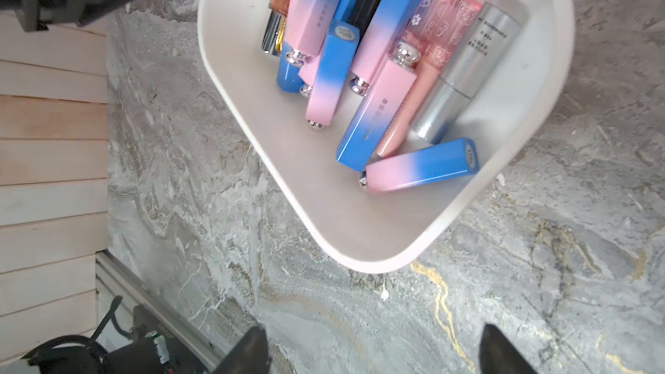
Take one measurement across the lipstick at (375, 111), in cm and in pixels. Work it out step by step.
Actual span ≈ 8.2 cm
Edge pixels: (346, 165), (412, 47)
Apparent span = sqrt((412 - 346)^2 + (165 - 47)^2) = 135 px
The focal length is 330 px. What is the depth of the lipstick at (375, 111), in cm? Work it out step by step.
Depth = focal length * actual span / apparent span = 330 * 8.2 / 135 = 20.0 cm
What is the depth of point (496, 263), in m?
0.20
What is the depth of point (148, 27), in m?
0.48
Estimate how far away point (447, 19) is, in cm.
19.7
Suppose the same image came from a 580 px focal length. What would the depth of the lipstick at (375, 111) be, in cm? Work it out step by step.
Depth = focal length * actual span / apparent span = 580 * 8.2 / 135 = 35.2 cm
